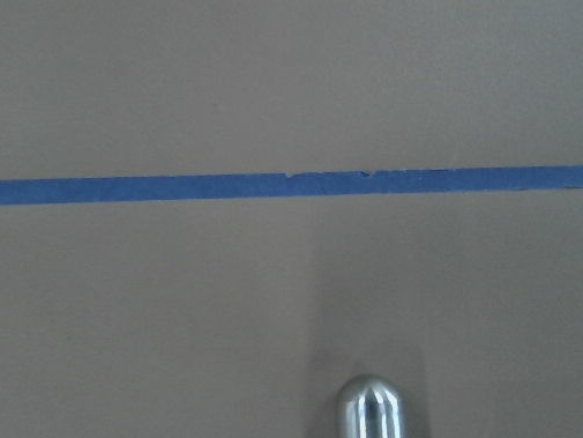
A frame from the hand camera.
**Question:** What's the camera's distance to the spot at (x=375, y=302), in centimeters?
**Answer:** 21.3 cm

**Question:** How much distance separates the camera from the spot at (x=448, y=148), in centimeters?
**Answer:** 22.5 cm

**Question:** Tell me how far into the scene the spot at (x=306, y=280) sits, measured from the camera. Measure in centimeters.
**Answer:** 21.2 cm

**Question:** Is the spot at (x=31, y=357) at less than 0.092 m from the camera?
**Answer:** no

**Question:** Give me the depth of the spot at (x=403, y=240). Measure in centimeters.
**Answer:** 21.7 cm

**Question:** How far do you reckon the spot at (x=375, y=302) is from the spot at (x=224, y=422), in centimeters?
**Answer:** 7.4 cm

